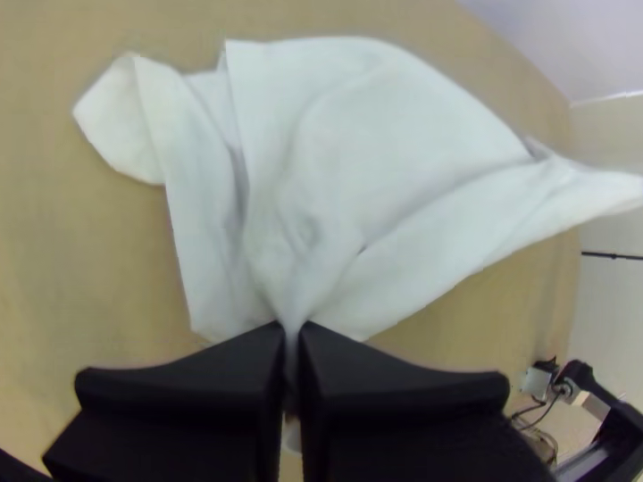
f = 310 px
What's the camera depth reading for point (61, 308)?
17.6cm
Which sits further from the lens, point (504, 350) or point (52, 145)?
Point (504, 350)
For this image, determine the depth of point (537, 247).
46.9cm
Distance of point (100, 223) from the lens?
19.2cm
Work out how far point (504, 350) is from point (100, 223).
57.1cm
